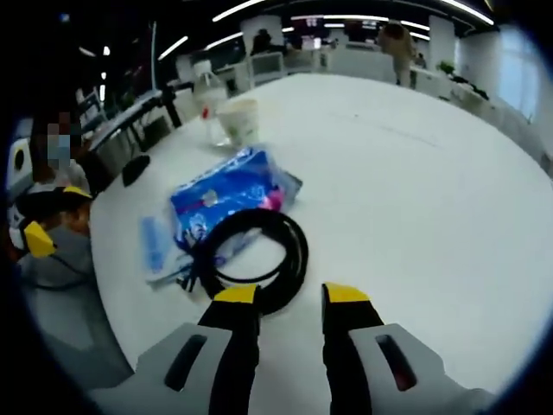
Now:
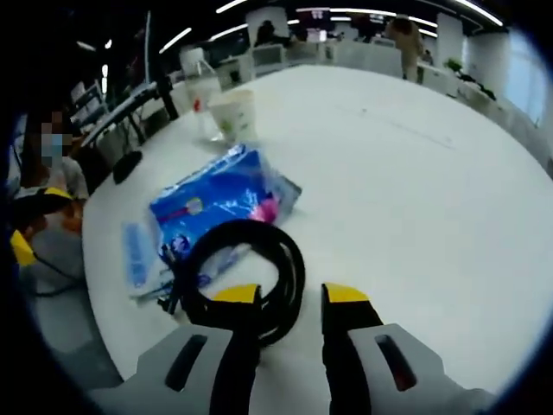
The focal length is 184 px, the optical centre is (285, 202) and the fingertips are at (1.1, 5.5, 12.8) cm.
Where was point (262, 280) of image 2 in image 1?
[270, 260]
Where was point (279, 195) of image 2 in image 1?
[284, 188]
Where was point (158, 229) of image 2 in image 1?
[176, 219]
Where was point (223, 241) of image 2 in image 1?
[237, 227]
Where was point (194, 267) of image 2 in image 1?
[210, 252]
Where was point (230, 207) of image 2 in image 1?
[241, 199]
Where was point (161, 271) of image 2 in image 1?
[178, 257]
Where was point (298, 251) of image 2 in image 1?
[303, 235]
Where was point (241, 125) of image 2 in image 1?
[247, 131]
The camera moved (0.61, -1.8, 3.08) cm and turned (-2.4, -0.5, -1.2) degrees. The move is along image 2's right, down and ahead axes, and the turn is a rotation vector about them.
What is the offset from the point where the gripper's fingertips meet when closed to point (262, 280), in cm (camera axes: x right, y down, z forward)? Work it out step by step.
Same point in image 1: (270, 260)
Lens distortion: too large to triangulate
Depth ≈ 14.0 cm
Right of the camera ≈ -1.9 cm
Down from the camera ≈ 6.4 cm
Offset = (right, down, depth) - fingertips = (-1.9, 6.4, 14.0) - (1.1, 5.5, 12.8) = (-3.0, 0.9, 1.2) cm
Between the fingers? maybe
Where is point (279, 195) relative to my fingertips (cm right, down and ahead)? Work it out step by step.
Same point in image 1: (284, 188)
Lens distortion: small
Corrected for the turn = (284, 188) rotated by (2.4, 0.5, 1.2) degrees = (286, 180)
Shift in y = 180 - 195 = -15 px
Pixels from centre = 180 - 202 = -22 px
Depth = (focal length · move down - pixels from centre · move ahead) / shift = (184 · (-1.8) - (-22) · 3.08) / (-15) = (-331.2 - (-67.76)) / (-15) = -263.44 / (-15) = 17.6 cm
Right of the camera = (x - centre x) · depth / focal length = (279 - 285) · 17.6 / 184 = -0.6 cm
Down from the camera = (y - centre y) · depth / focal length = (195 - 202) · 17.6 / 184 = -0.7 cm
Offset = (right, down, depth) - fingertips = (-0.6, -0.7, 17.6) - (1.1, 5.5, 12.8) = (-1.7, -6.2, 4.8) cm
Between the fingers? no
